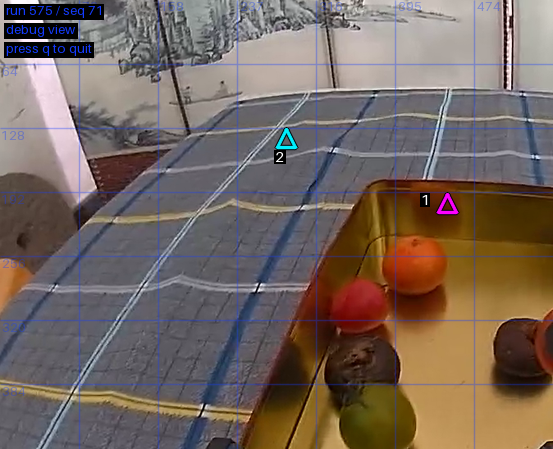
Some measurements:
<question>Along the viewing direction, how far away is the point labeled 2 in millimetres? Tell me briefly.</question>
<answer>In this image, the depth of the point labeled 2 is roughly 604 mm.</answer>
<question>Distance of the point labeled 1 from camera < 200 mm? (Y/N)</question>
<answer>N</answer>
